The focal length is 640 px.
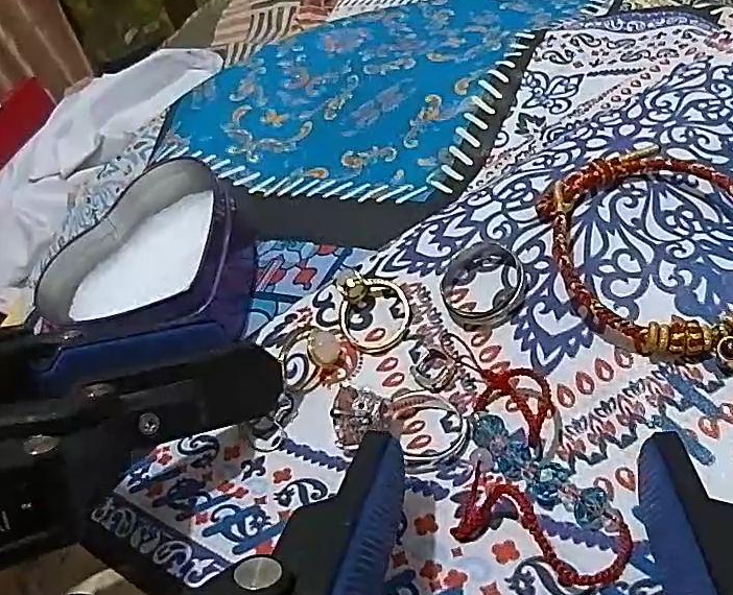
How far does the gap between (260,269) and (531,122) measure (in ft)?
0.444

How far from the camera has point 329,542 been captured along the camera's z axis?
0.087 metres

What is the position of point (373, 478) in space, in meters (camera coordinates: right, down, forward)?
(0.000, 0.030, 0.104)

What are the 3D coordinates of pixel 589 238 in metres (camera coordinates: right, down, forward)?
(0.055, -0.015, 0.154)

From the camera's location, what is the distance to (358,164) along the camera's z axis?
0.305 metres

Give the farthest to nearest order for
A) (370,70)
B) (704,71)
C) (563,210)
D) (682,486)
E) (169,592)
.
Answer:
1. (370,70)
2. (704,71)
3. (563,210)
4. (169,592)
5. (682,486)

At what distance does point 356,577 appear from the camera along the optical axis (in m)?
0.085

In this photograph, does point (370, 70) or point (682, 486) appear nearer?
point (682, 486)

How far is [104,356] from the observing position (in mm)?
180

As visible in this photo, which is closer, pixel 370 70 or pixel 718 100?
pixel 718 100

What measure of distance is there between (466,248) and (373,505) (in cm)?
9.2

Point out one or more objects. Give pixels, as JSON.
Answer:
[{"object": "steel ring", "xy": [485, 284]}, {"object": "red cord", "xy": [535, 501]}, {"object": "red bracelet", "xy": [660, 256]}]

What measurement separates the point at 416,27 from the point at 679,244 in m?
0.302

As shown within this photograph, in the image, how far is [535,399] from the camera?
13.9cm

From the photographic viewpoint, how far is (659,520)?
0.312 ft

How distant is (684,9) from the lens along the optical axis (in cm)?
27.9

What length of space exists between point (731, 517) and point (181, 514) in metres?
0.118

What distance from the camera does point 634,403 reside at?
127mm
